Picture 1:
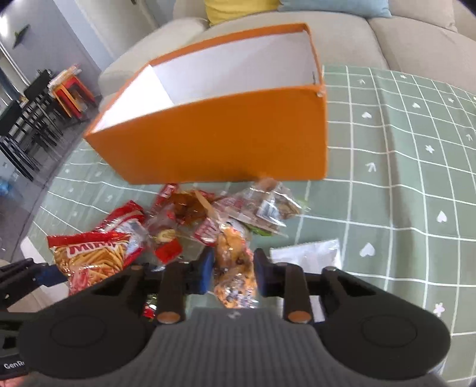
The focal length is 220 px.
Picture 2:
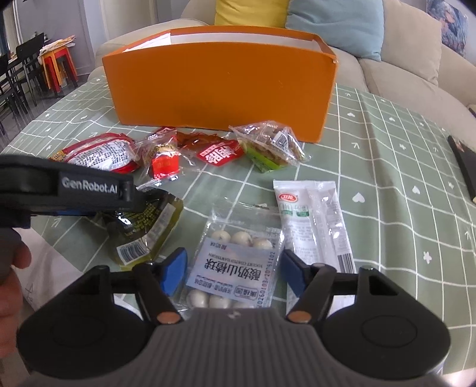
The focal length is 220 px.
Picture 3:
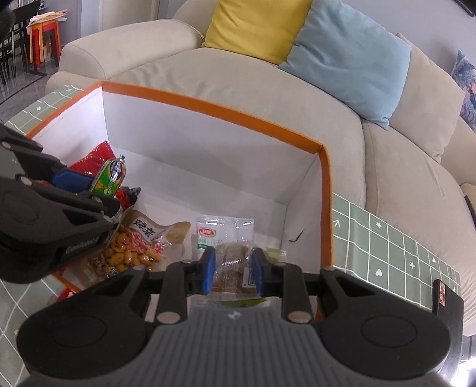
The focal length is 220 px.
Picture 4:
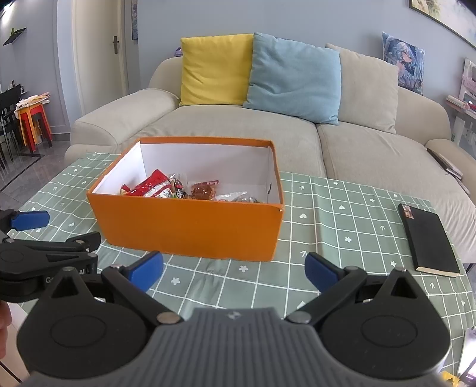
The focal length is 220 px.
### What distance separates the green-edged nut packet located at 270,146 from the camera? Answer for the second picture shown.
Roughly 20 cm

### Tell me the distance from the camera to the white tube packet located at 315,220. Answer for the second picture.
Roughly 18 cm

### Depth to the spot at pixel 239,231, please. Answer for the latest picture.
Roughly 30 cm

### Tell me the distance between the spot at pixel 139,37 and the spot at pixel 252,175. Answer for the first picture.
Roughly 279 cm

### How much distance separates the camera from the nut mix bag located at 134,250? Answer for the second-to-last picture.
Roughly 19 cm

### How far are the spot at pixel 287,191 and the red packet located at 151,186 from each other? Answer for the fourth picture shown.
Roughly 29 cm

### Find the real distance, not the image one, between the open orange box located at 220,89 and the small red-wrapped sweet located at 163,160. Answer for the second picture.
Roughly 11 cm

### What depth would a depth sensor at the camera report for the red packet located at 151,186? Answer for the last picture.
Roughly 37 cm

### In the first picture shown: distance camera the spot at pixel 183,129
Roughly 20 cm

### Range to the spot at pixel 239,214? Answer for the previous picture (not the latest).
Roughly 28 cm

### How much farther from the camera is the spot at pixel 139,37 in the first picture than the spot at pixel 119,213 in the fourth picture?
162 cm

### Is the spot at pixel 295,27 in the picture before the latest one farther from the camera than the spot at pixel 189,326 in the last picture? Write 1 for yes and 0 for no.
1

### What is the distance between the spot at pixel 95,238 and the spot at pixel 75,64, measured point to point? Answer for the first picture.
Roughly 256 cm

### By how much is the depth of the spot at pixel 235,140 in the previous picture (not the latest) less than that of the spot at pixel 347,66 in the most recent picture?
58 cm

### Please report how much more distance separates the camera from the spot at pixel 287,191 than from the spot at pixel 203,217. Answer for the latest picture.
Roughly 21 cm

